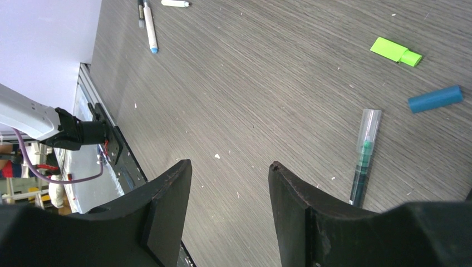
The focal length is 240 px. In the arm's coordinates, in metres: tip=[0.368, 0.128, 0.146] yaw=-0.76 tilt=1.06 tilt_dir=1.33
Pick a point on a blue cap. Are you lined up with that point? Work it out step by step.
Blue cap: at (445, 97)
Where the gripper would land if lowered straight down: (316, 152)
Error right in the picture ≈ 0.102 m
Error up in the picture ≈ 0.046 m
Picture right, in the arm's axes = (cos(yaw), sin(yaw)) = (cos(-0.76), sin(-0.76)) = (0.725, -0.689)
Picture up, in the arm's axes = (-sin(yaw), cos(yaw)) = (0.689, 0.725)
Move = error right × picture right + error up × picture up = 0.102 × (0.725, -0.689) + 0.046 × (0.689, 0.725) = (0.106, -0.037) m
New position = tip + move = (0.368, 0.128) + (0.106, -0.037) = (0.474, 0.091) m
Length of the move = √(0.106² + (-0.037)²) = 0.112 m
Lined up (within 0.02 m)? 0.112 ≥ 0.02, so no
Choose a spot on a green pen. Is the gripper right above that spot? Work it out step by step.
Green pen: at (370, 114)
Where the gripper would land if lowered straight down: (316, 152)
Error right in the picture ≈ 0.053 m
Error up in the picture ≈ 0.037 m
Picture right, in the arm's axes = (cos(yaw), sin(yaw)) = (cos(-0.76), sin(-0.76)) = (0.725, -0.689)
Picture up, in the arm's axes = (-sin(yaw), cos(yaw)) = (0.689, 0.725)
Move = error right × picture right + error up × picture up = 0.053 × (0.725, -0.689) + 0.037 × (0.689, 0.725) = (0.064, -0.010) m
New position = tip + move = (0.368, 0.128) + (0.064, -0.010) = (0.432, 0.118) m
Length of the move = √(0.064² + (-0.010)²) = 0.065 m
Lined up (within 0.02 m)? 0.065 ≥ 0.02, so no
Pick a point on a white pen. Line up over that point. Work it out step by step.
White pen: at (148, 15)
Where the gripper would land if lowered straight down: (316, 152)
Error right in the picture ≈ -0.326 m
Error up in the picture ≈ 0.247 m
Picture right, in the arm's axes = (cos(yaw), sin(yaw)) = (cos(-0.76), sin(-0.76)) = (0.725, -0.689)
Picture up, in the arm's axes = (-sin(yaw), cos(yaw)) = (0.689, 0.725)
Move = error right × picture right + error up × picture up = -0.326 × (0.725, -0.689) + 0.247 × (0.689, 0.725) = (-0.066, 0.404) m
New position = tip + move = (0.368, 0.128) + (-0.066, 0.404) = (0.302, 0.532) m
Length of the move = √((-0.066)² + 0.404²) = 0.409 m
Lined up to begin with (within 0.02 m)? 0.409 ≥ 0.02, so no
